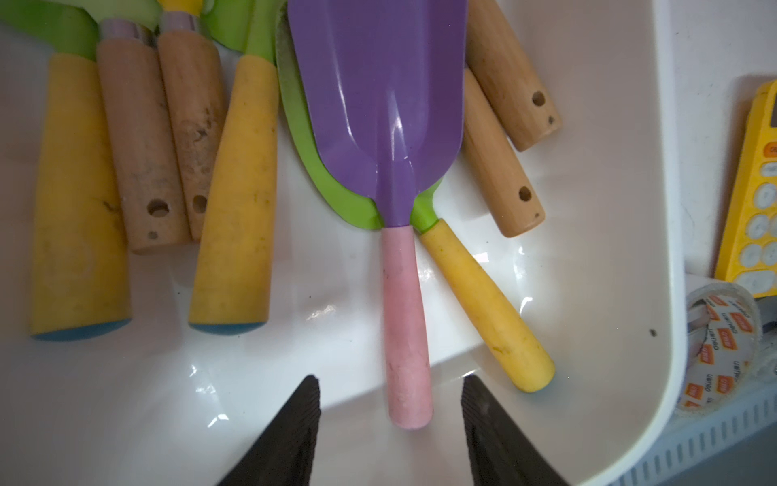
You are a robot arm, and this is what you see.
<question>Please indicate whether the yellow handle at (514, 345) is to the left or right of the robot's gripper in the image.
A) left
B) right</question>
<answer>B)</answer>
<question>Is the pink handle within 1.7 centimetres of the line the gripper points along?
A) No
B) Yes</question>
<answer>A)</answer>
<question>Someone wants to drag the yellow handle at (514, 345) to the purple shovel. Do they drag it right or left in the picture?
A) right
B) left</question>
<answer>B)</answer>
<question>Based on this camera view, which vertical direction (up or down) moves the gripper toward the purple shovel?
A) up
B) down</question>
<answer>A)</answer>
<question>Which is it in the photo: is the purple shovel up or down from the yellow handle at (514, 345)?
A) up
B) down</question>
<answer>A)</answer>
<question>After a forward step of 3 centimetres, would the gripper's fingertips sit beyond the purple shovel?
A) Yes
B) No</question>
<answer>B)</answer>
